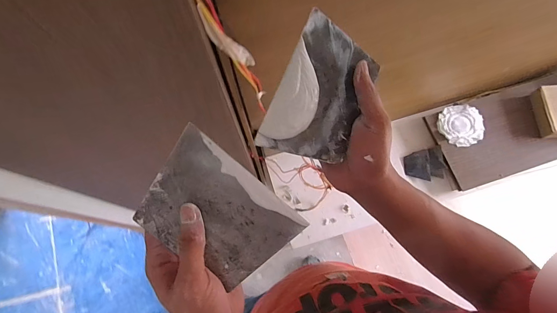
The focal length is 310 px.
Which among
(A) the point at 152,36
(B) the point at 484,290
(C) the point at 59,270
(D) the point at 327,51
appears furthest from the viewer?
(C) the point at 59,270

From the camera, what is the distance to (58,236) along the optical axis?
2.002 metres

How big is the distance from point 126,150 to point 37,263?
1.917 m

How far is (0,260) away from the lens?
200.6 centimetres

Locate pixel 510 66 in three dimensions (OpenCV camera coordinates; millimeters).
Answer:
(968, -373, 1305)

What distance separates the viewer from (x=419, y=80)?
1.615 metres

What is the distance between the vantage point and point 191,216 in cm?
27.5

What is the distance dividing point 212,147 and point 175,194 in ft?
0.179

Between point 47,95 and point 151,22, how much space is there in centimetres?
22.1

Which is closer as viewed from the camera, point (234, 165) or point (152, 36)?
point (234, 165)

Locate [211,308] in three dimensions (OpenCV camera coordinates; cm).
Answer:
(-5.6, 12.8, 26.2)

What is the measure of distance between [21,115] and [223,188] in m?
0.420

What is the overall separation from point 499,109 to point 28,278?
2.773 metres

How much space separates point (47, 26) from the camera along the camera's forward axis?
35.7 cm

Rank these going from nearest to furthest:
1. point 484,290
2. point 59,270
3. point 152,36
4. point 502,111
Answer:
1. point 484,290
2. point 152,36
3. point 502,111
4. point 59,270

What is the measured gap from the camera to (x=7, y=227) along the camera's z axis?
2015 mm

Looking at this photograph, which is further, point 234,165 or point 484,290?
point 484,290

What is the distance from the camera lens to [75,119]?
56.2 cm

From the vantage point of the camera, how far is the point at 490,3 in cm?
120.4

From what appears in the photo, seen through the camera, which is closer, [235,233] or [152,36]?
[235,233]

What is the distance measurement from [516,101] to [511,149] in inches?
7.81

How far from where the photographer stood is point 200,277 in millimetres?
262

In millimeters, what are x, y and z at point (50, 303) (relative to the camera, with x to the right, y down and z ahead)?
(-1444, 927, 1979)
